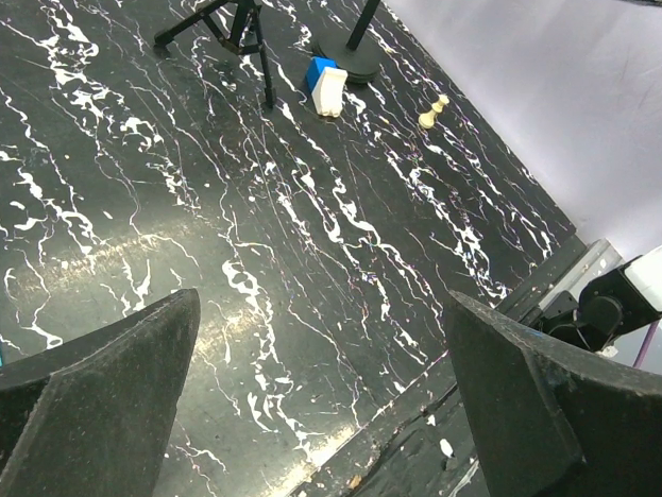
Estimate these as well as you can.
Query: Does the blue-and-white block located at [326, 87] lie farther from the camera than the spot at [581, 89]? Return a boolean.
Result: false
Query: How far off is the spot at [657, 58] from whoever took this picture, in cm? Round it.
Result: 57 centimeters
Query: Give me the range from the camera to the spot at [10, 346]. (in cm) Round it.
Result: 30 centimeters
